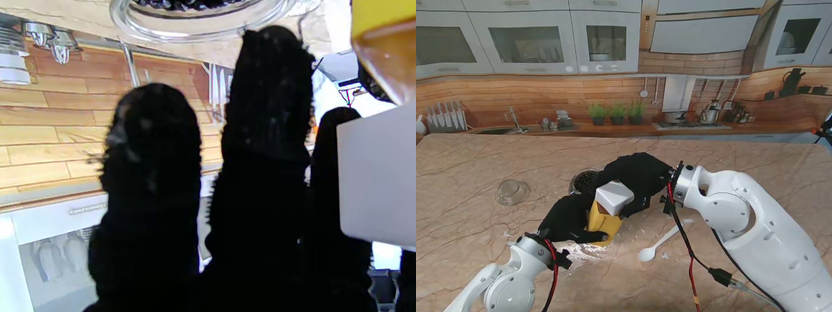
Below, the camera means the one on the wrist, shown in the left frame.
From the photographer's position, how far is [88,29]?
59.0 cm

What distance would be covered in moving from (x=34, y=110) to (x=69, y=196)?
0.137 meters

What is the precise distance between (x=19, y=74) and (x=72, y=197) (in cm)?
19.3

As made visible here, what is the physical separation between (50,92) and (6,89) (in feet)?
0.204

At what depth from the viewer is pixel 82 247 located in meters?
0.637

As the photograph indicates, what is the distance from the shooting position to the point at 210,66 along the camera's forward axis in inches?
38.94

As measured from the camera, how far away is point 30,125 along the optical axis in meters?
0.636

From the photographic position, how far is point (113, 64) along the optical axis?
0.784 metres

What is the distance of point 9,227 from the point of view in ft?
1.889

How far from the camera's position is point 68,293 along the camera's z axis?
1.979 feet

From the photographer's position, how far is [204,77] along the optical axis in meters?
0.975

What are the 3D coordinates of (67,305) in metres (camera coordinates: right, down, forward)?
(-0.189, 0.208, 0.597)

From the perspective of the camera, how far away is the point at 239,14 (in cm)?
25.3

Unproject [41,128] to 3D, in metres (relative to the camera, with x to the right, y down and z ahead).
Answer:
(-0.236, -0.040, 0.649)

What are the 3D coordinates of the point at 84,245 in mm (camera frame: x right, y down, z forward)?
(-178, 135, 639)
